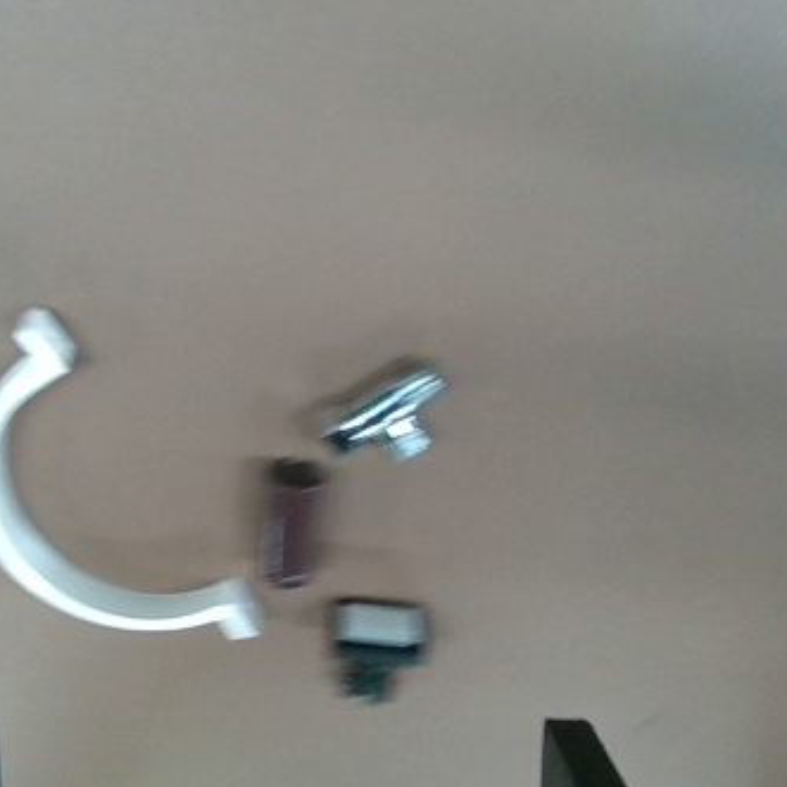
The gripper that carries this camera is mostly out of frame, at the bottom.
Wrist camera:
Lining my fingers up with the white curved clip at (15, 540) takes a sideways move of 6.0 inches to the left.
